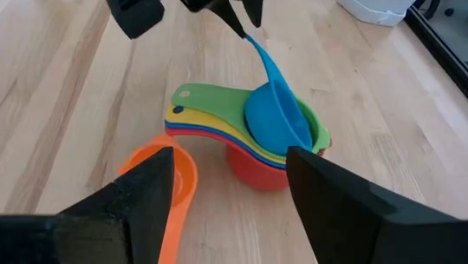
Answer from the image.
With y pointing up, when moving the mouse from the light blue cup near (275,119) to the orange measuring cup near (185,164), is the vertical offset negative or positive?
negative
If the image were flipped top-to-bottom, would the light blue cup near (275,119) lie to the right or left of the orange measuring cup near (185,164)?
right
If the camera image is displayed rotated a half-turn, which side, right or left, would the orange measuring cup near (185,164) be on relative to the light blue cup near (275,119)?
right
